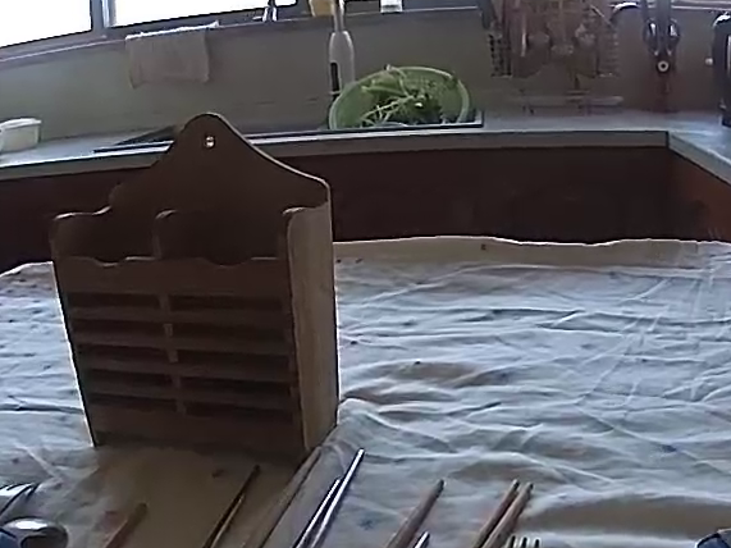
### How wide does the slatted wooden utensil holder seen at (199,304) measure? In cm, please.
approx. 15.6 centimeters

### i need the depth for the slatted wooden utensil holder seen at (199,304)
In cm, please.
approx. 40.6 centimeters

